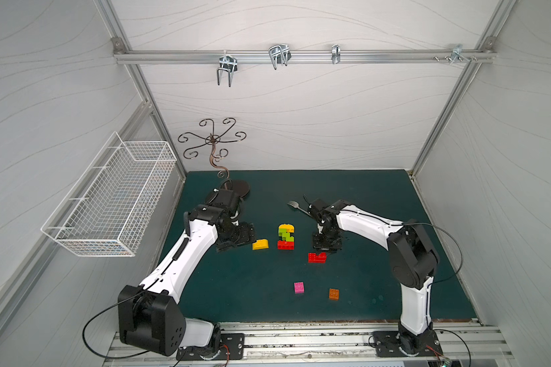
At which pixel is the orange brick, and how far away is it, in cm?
(334, 293), 84.1 cm
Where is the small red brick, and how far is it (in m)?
(282, 245), 0.959 m
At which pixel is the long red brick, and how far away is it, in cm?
(314, 258), 92.2 cm
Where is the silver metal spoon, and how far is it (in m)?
(294, 204), 1.102 m
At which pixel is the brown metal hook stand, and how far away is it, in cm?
(241, 188), 113.9 cm
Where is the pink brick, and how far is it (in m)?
(299, 287), 0.857 m
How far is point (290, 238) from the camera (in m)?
0.972
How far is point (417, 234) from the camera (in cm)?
53.8
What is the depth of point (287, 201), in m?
1.119
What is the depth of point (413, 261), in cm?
52.0
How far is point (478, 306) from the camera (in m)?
0.877
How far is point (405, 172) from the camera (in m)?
1.263
